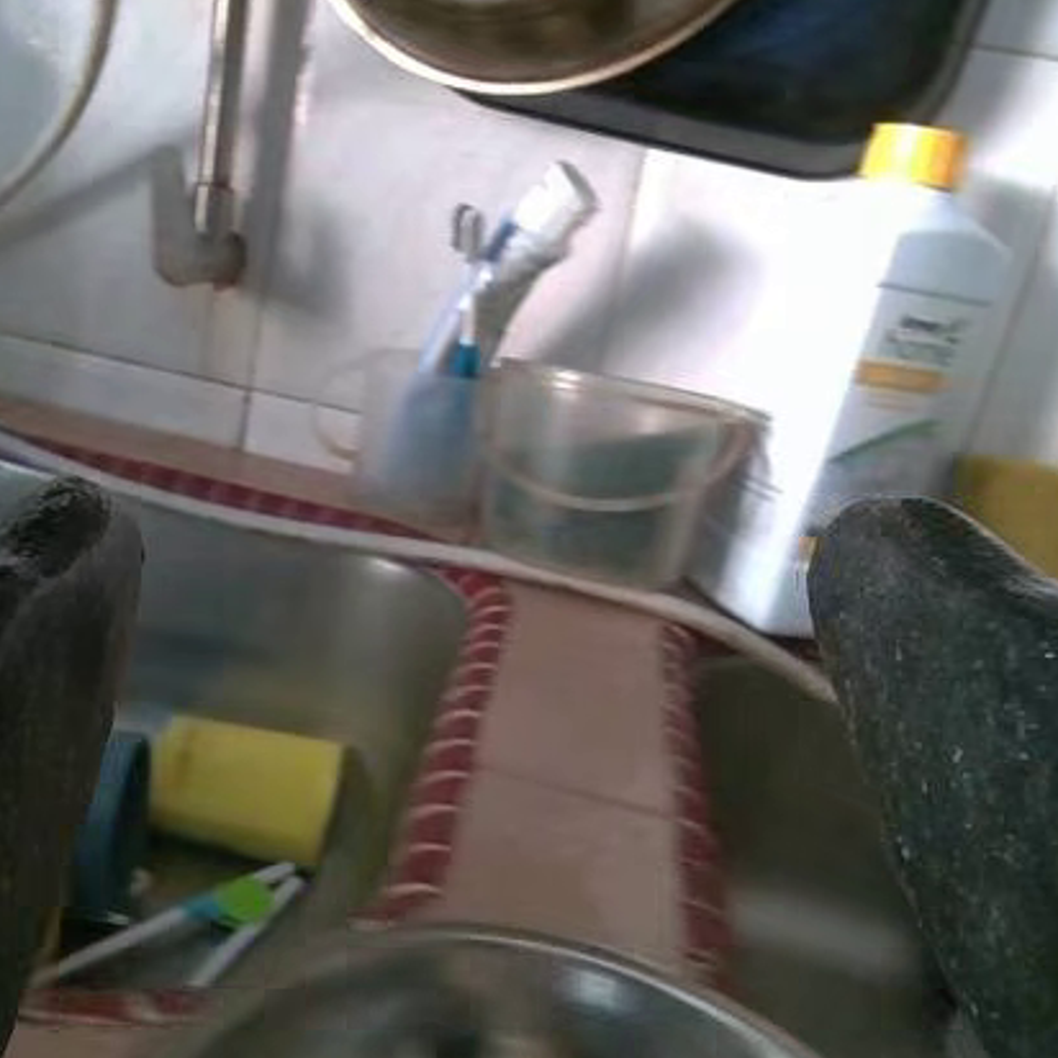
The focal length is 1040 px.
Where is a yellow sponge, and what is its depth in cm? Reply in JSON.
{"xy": [247, 792], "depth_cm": 49.8}
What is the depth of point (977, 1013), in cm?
7.4
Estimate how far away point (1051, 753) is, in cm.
6.7
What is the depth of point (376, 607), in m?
0.506
